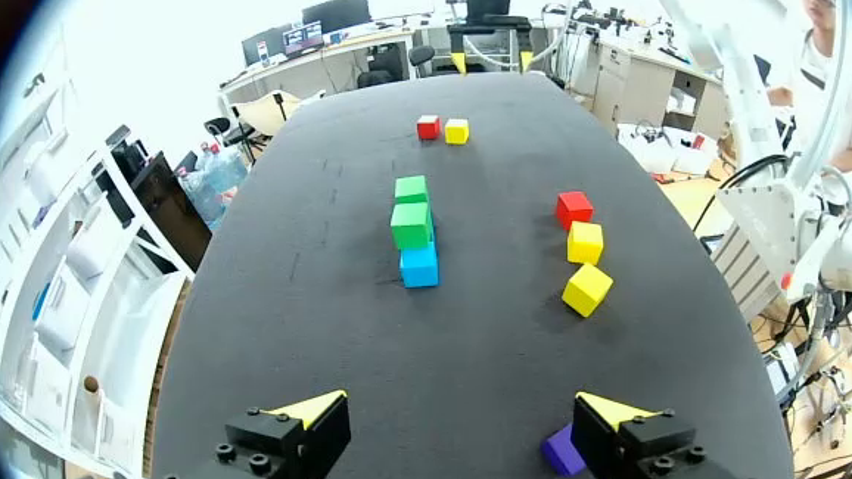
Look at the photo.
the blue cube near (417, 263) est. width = 3.2 cm
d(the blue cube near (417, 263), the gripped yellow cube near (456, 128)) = 27.2 cm
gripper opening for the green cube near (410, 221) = 3.4 cm
